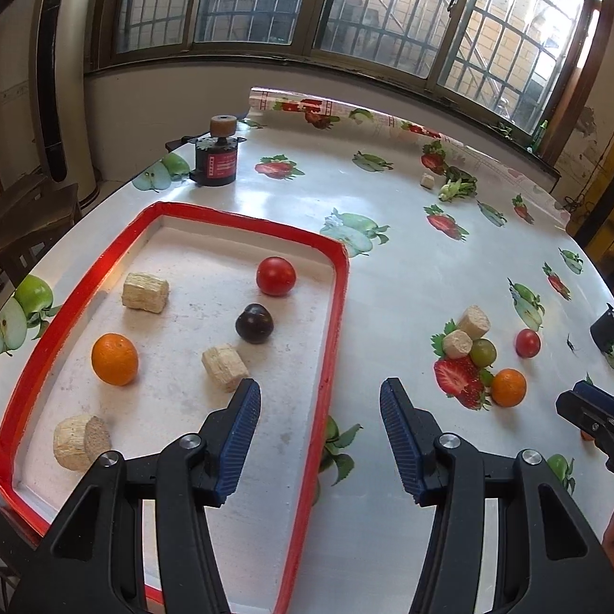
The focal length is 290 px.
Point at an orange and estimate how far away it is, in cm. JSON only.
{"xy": [115, 354], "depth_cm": 15.0}
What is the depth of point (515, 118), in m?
1.022
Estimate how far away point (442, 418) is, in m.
0.206
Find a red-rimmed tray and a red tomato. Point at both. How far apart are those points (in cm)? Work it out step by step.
Red-rimmed tray: pixel (174, 239), depth: about 26.1 cm
Red tomato: pixel (275, 278), depth: about 22.6 cm
Offset in the image plane: about 11.9 cm
Depth offset = 26.1 - 22.6 = 3.5 cm
Straight-line distance = sqrt(offset in the image plane^2 + depth offset^2) = sqrt(11.9^2 + 3.5^2) = 12.4 cm
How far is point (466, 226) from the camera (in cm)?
41.8
